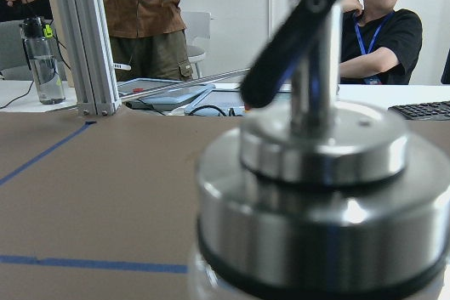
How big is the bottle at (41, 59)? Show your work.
Physical size ≈ 23.4 cm
Endpoints: (32, 18), (51, 103)
Size in pixels = √((51 - 32)² + (103 - 18)²) = 87 px
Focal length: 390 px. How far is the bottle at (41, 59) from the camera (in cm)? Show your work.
Distance from the camera = focal length × physical size / size in pixels = 390 × 23.4 / 87 = 104.9 cm
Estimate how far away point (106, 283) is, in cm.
30.6
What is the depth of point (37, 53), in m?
1.081
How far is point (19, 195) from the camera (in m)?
0.433
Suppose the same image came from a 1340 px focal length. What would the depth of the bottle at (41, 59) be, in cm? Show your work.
Distance from the camera = focal length × physical size / size in pixels = 1340 × 23.4 / 87 = 360.4 cm
